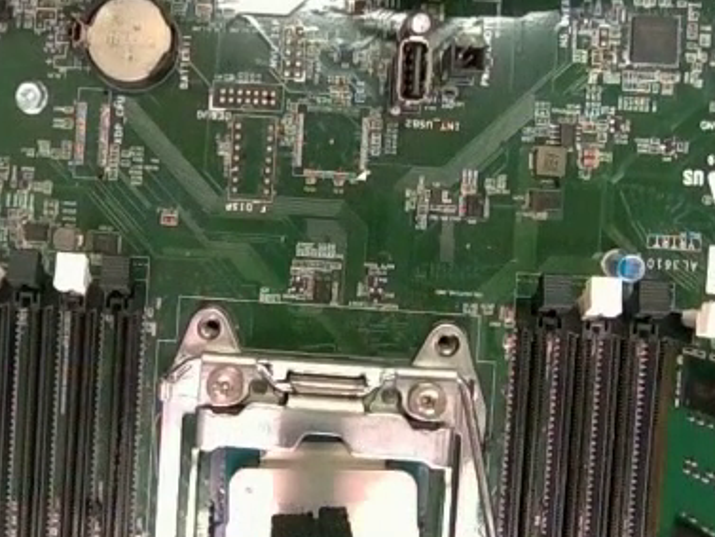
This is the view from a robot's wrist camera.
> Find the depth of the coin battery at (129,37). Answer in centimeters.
16.6 centimeters
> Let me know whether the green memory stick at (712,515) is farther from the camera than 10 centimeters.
yes
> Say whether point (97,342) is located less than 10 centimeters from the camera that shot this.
no
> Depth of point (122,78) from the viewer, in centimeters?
16.6 centimeters
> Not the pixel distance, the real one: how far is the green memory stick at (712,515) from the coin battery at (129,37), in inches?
6.4 inches
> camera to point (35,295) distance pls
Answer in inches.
6.3 inches
